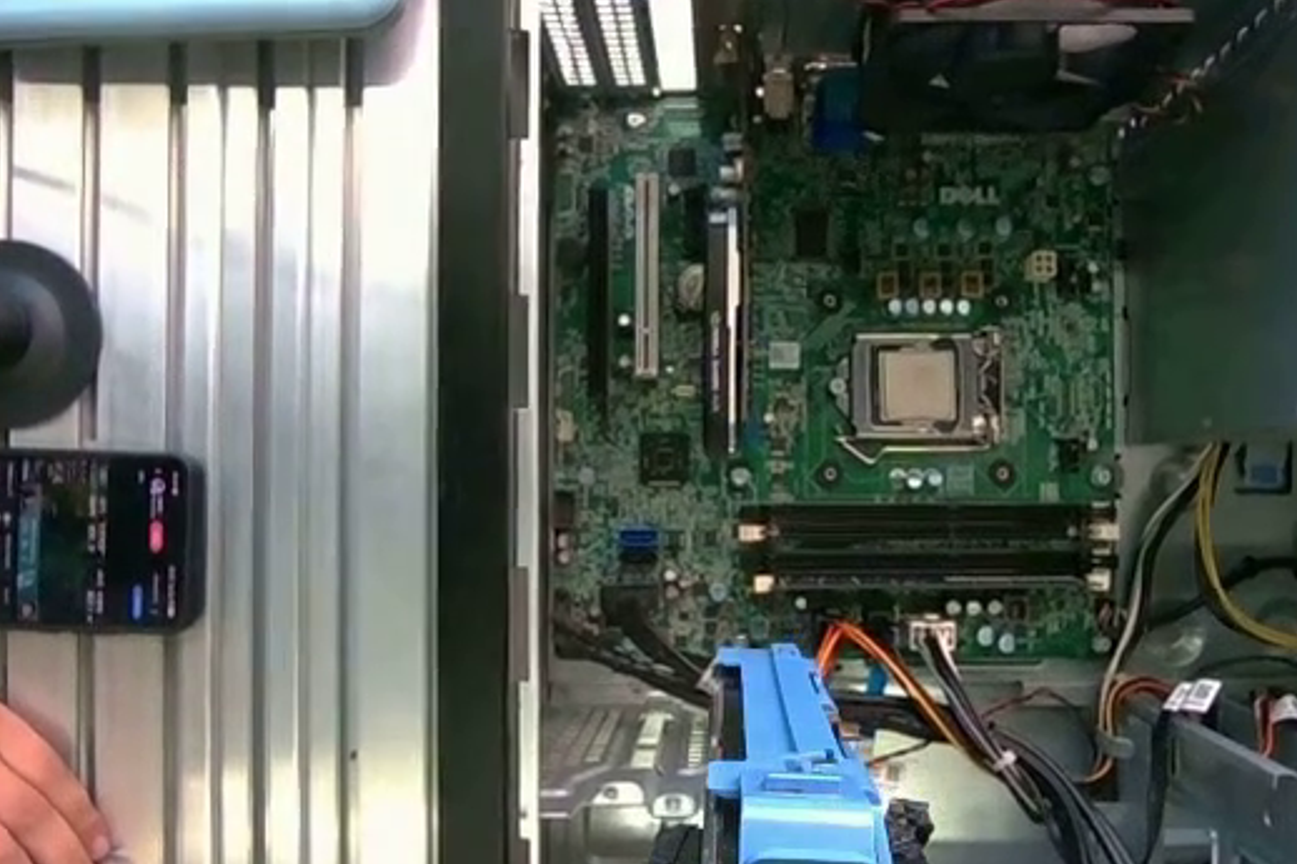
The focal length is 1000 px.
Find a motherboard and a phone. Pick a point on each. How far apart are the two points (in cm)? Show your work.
Motherboard: pixel (837, 381), depth ~ 42.5 cm
Phone: pixel (46, 542), depth ~ 43.0 cm
Gap across the image ~ 35.2 cm
Depth gap = 43.0 - 42.5 = 0.5 cm
Distance = sqrt(gap across the image**2 + depth gap**2) = sqrt(35.2**2 + 0.5**2) = 35.2 cm
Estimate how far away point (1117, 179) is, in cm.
43.6
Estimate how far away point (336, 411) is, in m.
0.443
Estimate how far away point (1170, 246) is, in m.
0.397
